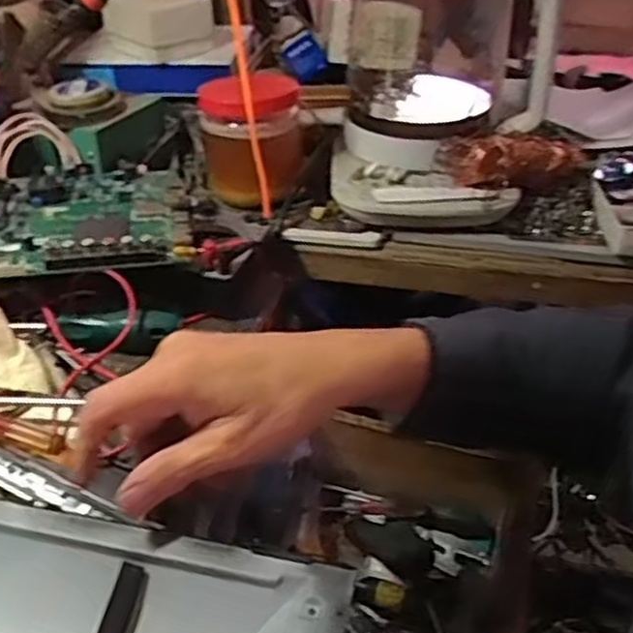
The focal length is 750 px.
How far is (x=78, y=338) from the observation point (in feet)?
1.838

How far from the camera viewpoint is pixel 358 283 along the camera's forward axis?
0.675 meters

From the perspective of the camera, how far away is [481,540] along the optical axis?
0.621 meters

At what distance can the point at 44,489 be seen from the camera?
1.465 feet

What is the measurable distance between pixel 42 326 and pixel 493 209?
1.250 ft

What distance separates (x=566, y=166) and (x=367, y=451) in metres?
0.306

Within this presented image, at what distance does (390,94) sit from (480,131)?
13.2cm

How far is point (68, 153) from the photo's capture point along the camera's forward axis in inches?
27.61

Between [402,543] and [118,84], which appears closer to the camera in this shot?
[402,543]

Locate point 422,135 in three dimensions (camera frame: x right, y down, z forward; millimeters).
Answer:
(96, -164, 680)

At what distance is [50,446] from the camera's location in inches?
18.59

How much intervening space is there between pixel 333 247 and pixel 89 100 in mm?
272

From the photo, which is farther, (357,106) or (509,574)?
(357,106)

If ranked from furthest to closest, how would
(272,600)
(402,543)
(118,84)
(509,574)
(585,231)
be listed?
(118,84) > (585,231) > (402,543) > (509,574) > (272,600)

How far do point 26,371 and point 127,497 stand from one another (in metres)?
0.187

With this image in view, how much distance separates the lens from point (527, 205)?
2.209ft

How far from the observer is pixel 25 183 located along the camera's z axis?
2.103 feet

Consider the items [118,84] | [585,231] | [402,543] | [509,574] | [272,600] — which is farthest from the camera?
[118,84]

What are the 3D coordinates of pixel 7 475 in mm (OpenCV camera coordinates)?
(-187, 96, 456)

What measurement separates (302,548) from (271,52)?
620 mm

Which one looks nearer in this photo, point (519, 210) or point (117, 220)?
point (117, 220)

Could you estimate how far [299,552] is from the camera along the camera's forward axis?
1.977 ft

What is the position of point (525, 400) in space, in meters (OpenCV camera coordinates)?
(0.118, 0.047, 0.429)
